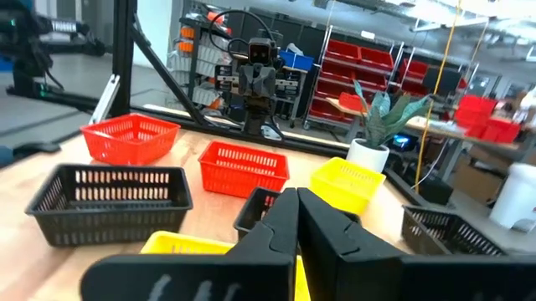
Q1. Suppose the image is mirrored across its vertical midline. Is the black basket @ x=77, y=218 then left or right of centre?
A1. right

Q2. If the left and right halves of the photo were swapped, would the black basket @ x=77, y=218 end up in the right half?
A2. yes

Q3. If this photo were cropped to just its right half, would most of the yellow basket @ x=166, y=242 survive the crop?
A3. no

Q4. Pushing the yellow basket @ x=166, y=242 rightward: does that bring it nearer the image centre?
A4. yes

